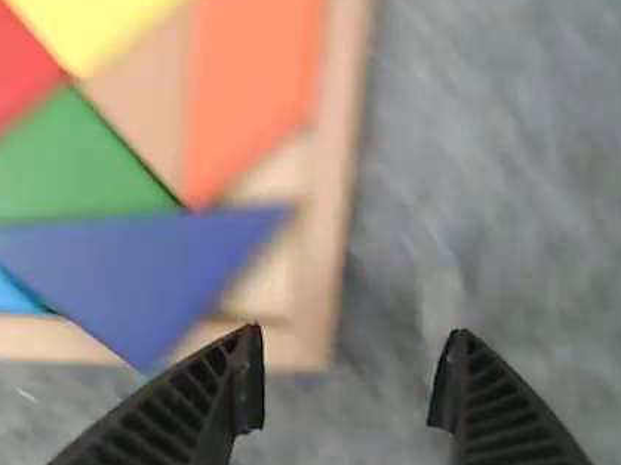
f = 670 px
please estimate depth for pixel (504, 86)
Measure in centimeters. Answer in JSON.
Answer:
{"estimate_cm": 16.8}
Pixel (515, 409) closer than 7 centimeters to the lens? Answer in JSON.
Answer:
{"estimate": false}
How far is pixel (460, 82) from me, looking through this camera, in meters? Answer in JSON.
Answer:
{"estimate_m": 0.167}
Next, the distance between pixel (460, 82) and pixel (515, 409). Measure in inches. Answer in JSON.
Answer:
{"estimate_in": 3.5}
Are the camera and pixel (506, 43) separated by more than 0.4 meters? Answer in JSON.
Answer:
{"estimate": false}
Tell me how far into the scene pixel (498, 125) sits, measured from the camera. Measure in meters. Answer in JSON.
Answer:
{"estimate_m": 0.169}
